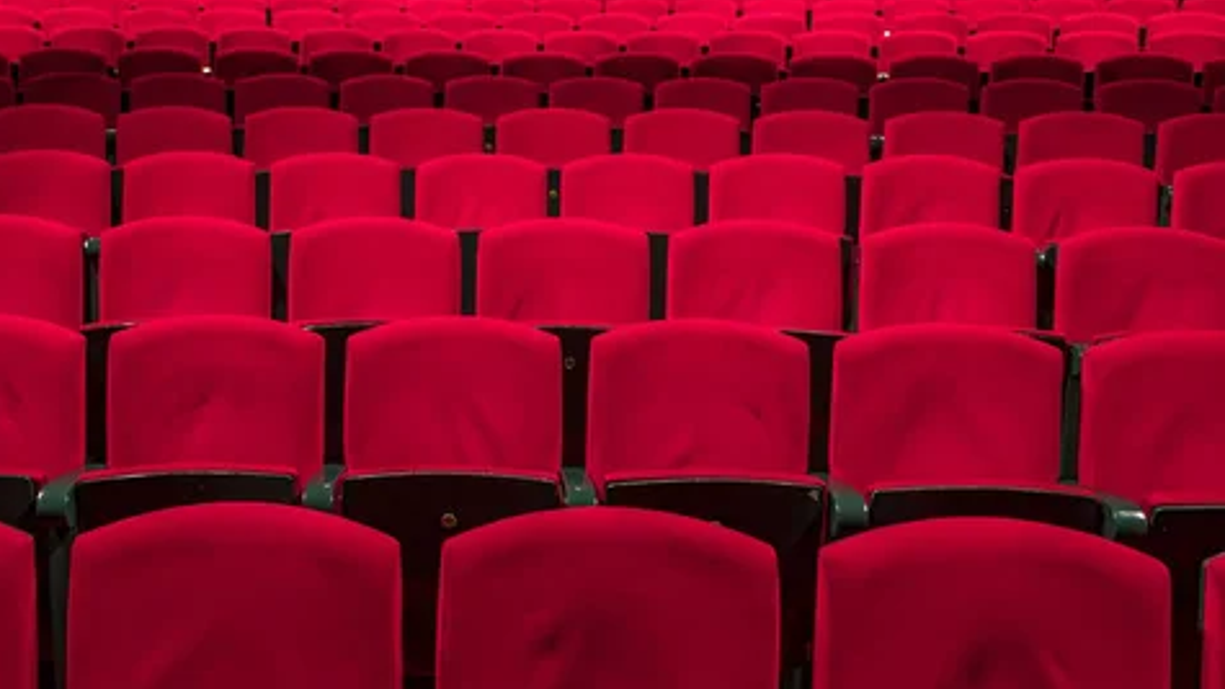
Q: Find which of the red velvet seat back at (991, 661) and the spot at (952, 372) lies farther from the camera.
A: The spot at (952, 372) is farther.
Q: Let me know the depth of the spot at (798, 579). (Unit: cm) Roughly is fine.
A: 362 centimeters, roughly.
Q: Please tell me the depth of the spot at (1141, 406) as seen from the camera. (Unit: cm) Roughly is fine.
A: 412 centimeters, roughly.
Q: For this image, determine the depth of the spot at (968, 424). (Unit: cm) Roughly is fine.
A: Its depth is about 420 centimeters.
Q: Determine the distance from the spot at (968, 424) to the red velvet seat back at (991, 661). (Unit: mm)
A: My estimate is 1178 millimeters.
